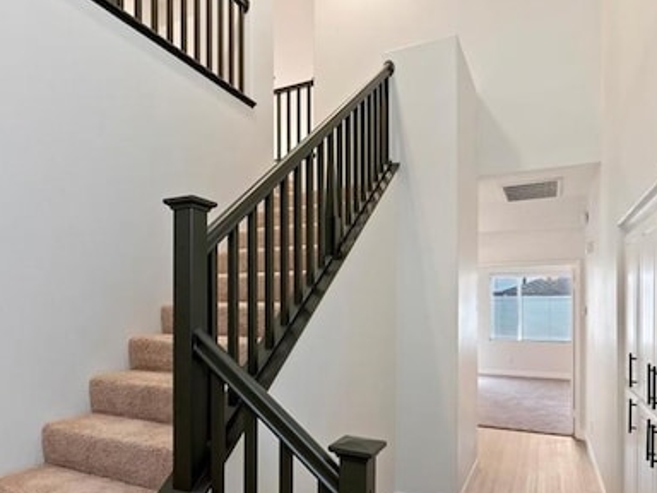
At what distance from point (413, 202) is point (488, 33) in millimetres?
2214

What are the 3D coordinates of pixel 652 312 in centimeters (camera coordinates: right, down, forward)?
(163, 34, 233)

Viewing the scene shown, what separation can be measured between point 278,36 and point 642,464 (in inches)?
275

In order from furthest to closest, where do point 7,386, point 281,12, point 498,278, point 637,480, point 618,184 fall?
1. point 498,278
2. point 281,12
3. point 618,184
4. point 637,480
5. point 7,386

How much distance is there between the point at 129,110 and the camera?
113 inches

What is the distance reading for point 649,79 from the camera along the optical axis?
233 cm

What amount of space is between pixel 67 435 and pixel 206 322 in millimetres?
1099

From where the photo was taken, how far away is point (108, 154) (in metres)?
2.72

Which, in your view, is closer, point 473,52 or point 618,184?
point 618,184

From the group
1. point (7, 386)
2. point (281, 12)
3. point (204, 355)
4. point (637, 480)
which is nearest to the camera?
point (204, 355)

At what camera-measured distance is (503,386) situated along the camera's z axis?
9088mm

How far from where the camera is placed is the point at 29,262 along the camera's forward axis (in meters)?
2.23

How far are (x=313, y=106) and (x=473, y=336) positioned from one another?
3.29 metres

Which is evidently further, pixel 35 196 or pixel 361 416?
pixel 361 416

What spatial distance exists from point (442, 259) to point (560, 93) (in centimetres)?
210

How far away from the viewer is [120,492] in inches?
71.0

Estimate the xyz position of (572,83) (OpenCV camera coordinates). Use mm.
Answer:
(2150, -1418, 4296)

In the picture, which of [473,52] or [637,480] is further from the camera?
[473,52]

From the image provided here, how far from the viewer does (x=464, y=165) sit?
3.79 meters

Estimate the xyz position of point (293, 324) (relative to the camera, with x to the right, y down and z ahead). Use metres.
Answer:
(-0.17, 0.37, 2.14)

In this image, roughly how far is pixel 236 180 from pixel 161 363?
5.82ft

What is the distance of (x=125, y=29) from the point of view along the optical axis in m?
2.92

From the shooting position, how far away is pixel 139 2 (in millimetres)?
2976
